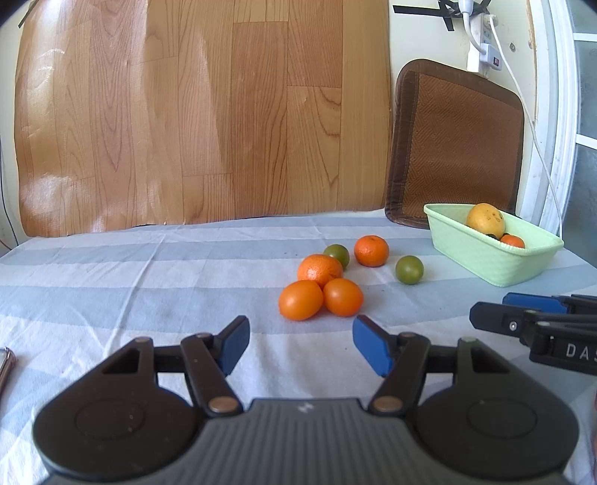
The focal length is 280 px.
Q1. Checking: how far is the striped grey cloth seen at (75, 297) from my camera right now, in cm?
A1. 21.1 cm.

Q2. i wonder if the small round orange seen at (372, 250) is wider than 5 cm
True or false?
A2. False.

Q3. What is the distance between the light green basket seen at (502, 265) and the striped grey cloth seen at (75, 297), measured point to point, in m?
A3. 0.445 m.

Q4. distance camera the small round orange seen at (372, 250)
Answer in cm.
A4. 28.5 cm.

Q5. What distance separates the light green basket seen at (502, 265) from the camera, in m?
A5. 0.238 m.

